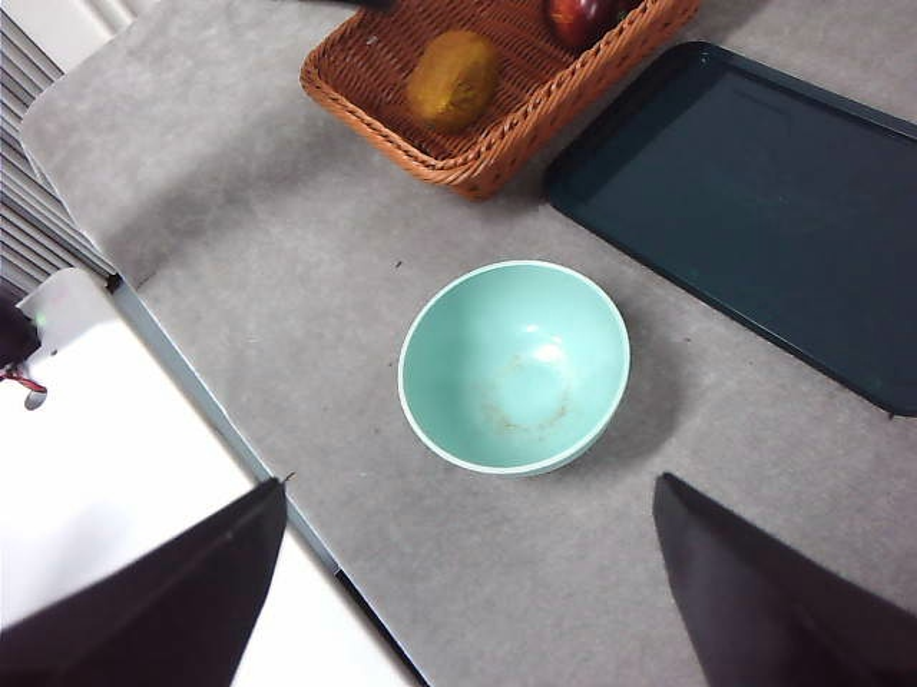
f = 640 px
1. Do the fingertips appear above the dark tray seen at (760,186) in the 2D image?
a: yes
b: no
b
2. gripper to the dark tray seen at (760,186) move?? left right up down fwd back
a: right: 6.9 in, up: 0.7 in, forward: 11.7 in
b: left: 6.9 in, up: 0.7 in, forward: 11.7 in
a
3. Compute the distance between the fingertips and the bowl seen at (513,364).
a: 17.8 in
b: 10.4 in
b
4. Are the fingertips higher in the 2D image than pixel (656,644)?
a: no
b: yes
b
